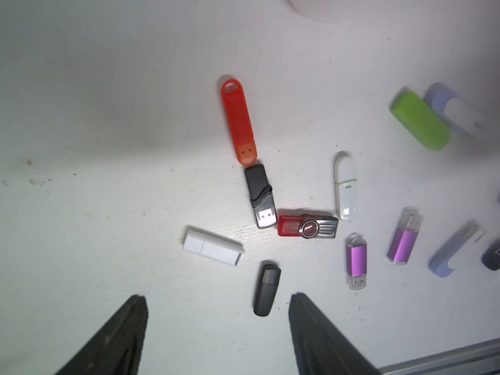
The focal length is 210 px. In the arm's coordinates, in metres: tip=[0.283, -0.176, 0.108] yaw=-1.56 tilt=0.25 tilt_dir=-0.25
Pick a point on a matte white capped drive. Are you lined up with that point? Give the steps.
Matte white capped drive: at (212, 247)
Where the gripper would land: (214, 218)
Error right in the image ~ -0.002 m
Error up in the image ~ -0.024 m
Image right, in the arm's axes = (cos(yaw), sin(yaw)) = (cos(-1.56), sin(-1.56)) = (0.011, -1.000)
Image up, in the arm's axes = (-sin(yaw), cos(yaw)) = (1.000, 0.011)
Move = error right * image right + error up * image up = -0.002 * (0.011, -1.000) + (-0.024) * (1.000, 0.011) = (-0.024, 0.002) m
Goal = tip + move = (0.283, -0.176) + (-0.024, 0.002) = (0.259, -0.174) m
Distance to move = sqrt((-0.024)**2 + 0.002**2) = 0.024 m
Lined up (within 0.02 m)? 0.024 >= 0.02, so no
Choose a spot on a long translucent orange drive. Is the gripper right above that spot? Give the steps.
Long translucent orange drive: at (237, 120)
Where the gripper would land: (214, 218)
Error right in the image ~ 0.019 m
Error up in the image ~ 0.081 m
Image right, in the arm's axes = (cos(yaw), sin(yaw)) = (cos(-1.56), sin(-1.56)) = (0.011, -1.000)
Image up, in the arm's axes = (-sin(yaw), cos(yaw)) = (1.000, 0.011)
Move = error right * image right + error up * image up = 0.019 * (0.011, -1.000) + 0.081 * (1.000, 0.011) = (0.081, -0.018) m
Goal = tip + move = (0.283, -0.176) + (0.081, -0.018) = (0.364, -0.194) m
Distance to move = sqrt(0.081**2 + (-0.018)**2) = 0.083 m
Lined up (within 0.02 m)? 0.083 >= 0.02, so no
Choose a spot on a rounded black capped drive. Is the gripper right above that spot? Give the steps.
Rounded black capped drive: at (267, 288)
Where the gripper would land: (214, 218)
Error right in the image ~ 0.051 m
Error up in the image ~ -0.068 m
Image right, in the arm's axes = (cos(yaw), sin(yaw)) = (cos(-1.56), sin(-1.56)) = (0.011, -1.000)
Image up, in the arm's axes = (-sin(yaw), cos(yaw)) = (1.000, 0.011)
Move = error right * image right + error up * image up = 0.051 * (0.011, -1.000) + (-0.068) * (1.000, 0.011) = (-0.067, -0.052) m
Goal = tip + move = (0.283, -0.176) + (-0.067, -0.052) = (0.216, -0.228) m
Distance to move = sqrt((-0.067)**2 + (-0.052)**2) = 0.085 m
Lined up (within 0.02 m)? 0.085 >= 0.02, so no
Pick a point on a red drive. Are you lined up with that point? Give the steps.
Red drive: at (308, 226)
Where the gripper would land: (214, 218)
Error right in the image ~ 0.084 m
Error up in the image ~ -0.005 m
Image right, in the arm's axes = (cos(yaw), sin(yaw)) = (cos(-1.56), sin(-1.56)) = (0.011, -1.000)
Image up, in the arm's axes = (-sin(yaw), cos(yaw)) = (1.000, 0.011)
Move = error right * image right + error up * image up = 0.084 * (0.011, -1.000) + (-0.005) * (1.000, 0.011) = (-0.004, -0.084) m
Goal = tip + move = (0.283, -0.176) + (-0.004, -0.084) = (0.279, -0.260) m
Distance to move = sqrt((-0.004)**2 + (-0.084)**2) = 0.084 m
Lined up (within 0.02 m)? 0.084 >= 0.02, so no
